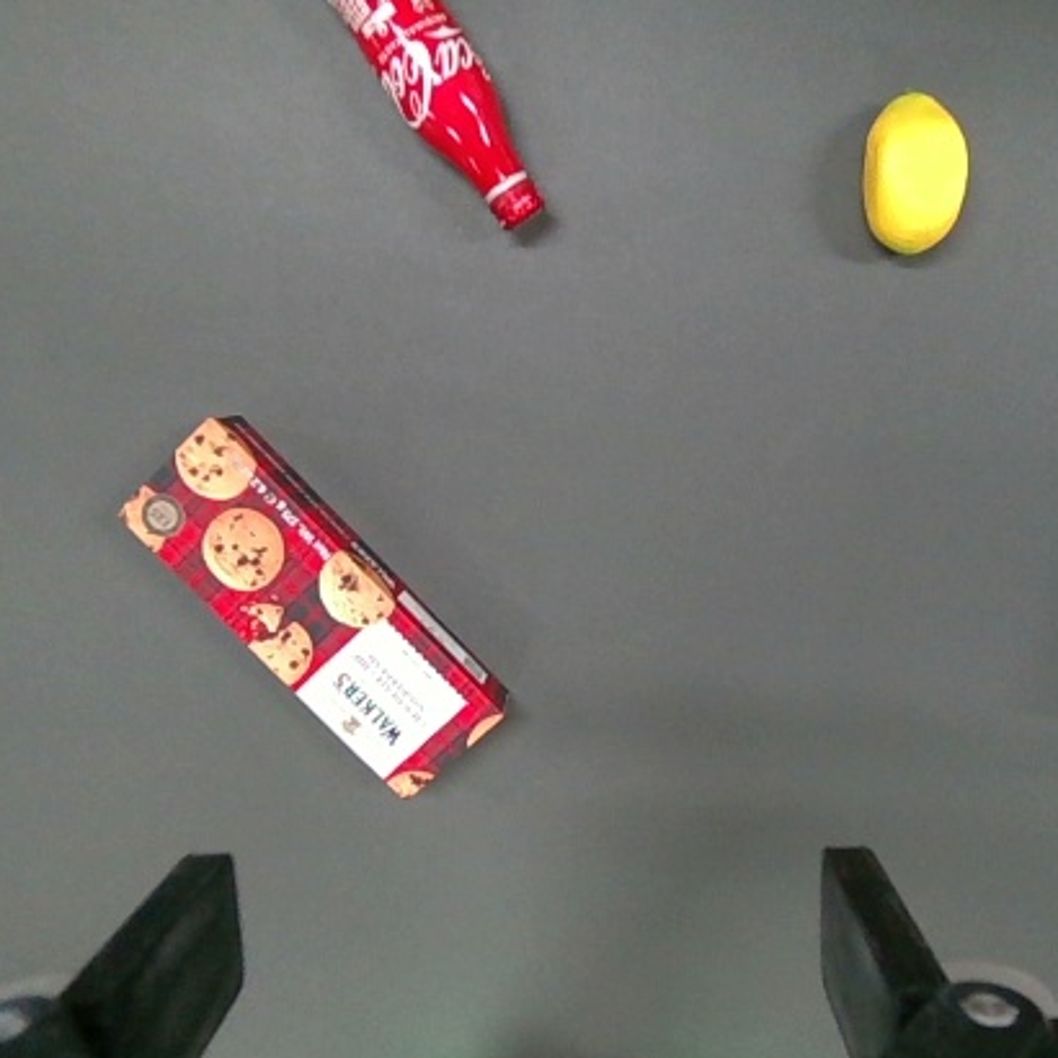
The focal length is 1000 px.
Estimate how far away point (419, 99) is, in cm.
49.3
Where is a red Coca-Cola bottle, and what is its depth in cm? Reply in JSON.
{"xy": [414, 60], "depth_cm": 48.8}
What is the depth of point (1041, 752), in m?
0.608
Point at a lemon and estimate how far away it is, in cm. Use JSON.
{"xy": [917, 171], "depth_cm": 50.3}
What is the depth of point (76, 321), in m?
0.552
